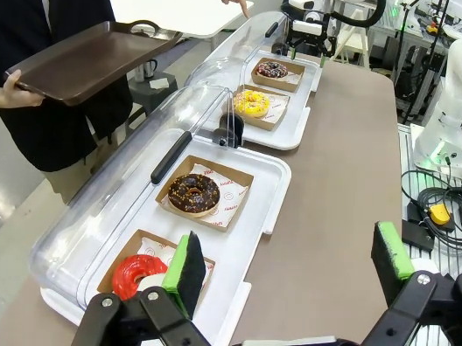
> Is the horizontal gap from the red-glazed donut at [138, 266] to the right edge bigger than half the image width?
Yes
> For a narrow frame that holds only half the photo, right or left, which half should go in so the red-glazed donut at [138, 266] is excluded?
Right
